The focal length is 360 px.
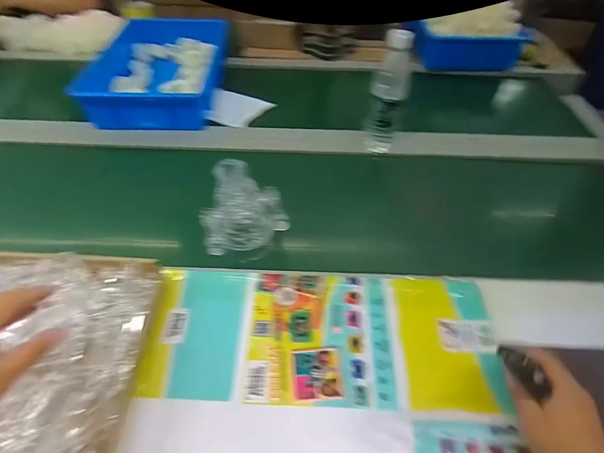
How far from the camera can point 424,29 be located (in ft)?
3.193

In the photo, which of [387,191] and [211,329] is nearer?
[211,329]

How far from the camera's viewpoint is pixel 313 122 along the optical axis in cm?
146.5

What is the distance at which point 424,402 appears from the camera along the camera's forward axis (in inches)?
18.60

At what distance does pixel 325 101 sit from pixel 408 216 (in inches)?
28.81

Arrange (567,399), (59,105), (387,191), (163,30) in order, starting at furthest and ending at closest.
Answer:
(59,105) → (163,30) → (387,191) → (567,399)

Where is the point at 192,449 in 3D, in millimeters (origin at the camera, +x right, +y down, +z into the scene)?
(-123, 251, 405)

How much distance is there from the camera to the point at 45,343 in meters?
0.314

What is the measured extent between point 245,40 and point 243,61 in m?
0.057

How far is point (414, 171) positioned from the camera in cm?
83.7

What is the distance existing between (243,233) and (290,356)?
205 millimetres

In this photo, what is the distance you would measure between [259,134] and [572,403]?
2.864 ft

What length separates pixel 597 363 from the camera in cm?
46.8

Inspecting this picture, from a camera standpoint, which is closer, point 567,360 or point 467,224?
point 567,360

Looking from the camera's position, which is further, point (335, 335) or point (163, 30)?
point (163, 30)

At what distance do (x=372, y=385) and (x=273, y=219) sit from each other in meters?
0.271

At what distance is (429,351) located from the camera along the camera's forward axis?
0.486 metres

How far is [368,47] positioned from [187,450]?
1.006 m

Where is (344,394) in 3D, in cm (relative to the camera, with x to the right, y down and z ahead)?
(5.2, 20.5, 43.8)

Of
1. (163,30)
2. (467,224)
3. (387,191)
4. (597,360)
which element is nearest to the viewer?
(597,360)

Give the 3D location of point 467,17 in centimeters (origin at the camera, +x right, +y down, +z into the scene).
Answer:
(43.4, -54.8, 94.0)

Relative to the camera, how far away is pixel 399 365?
0.457m

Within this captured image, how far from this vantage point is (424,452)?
397mm
